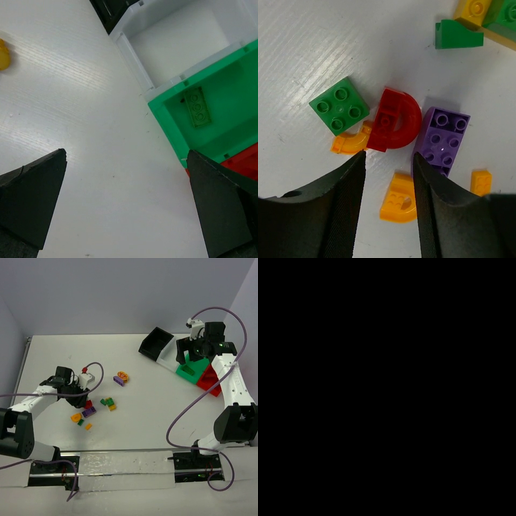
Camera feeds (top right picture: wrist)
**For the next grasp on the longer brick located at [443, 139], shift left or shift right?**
right

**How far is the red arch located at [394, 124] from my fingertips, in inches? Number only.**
1.0

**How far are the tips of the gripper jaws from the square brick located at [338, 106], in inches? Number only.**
2.0

